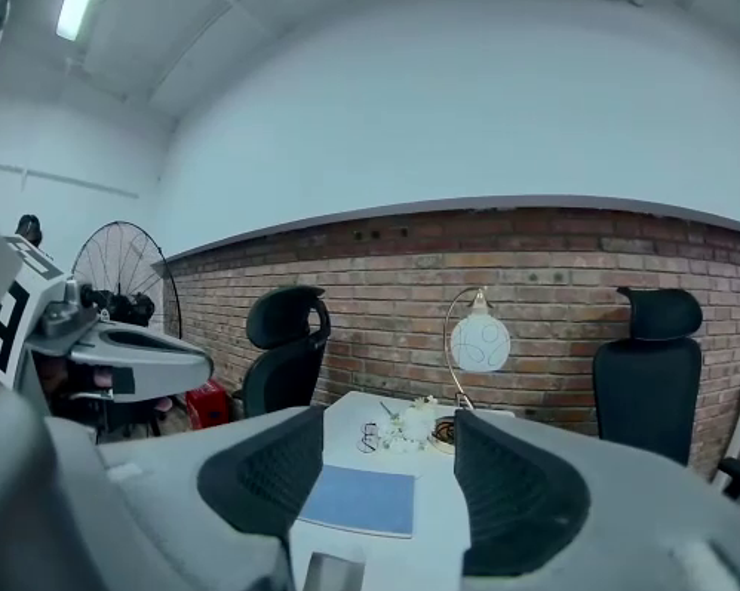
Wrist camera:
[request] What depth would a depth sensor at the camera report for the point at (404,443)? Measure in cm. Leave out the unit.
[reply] 46.6
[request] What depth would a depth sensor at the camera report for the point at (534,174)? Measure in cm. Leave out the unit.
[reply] 50.1
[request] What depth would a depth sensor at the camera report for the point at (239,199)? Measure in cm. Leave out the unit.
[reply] 105.3
